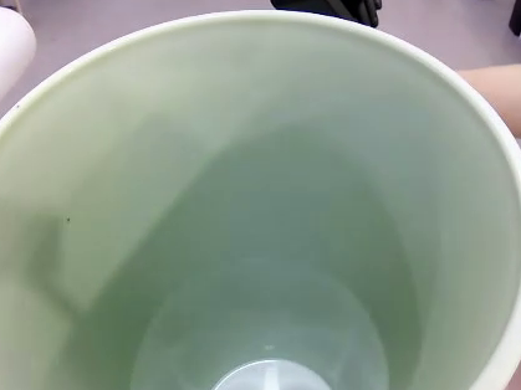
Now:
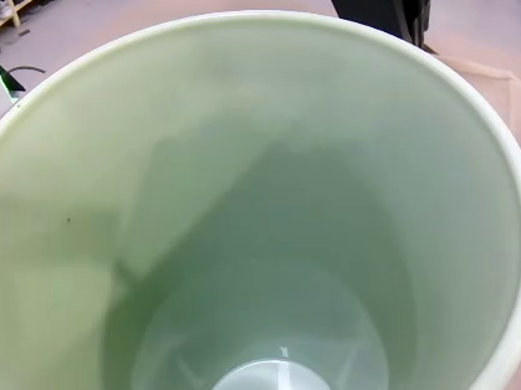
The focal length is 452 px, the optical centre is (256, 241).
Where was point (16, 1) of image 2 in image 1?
out of view
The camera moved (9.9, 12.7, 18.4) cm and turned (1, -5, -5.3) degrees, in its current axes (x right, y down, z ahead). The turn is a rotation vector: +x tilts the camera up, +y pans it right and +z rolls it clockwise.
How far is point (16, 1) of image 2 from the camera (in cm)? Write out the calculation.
Match in image 1: out of view, so can't triangulate
Estimated depth: about 239.8 cm
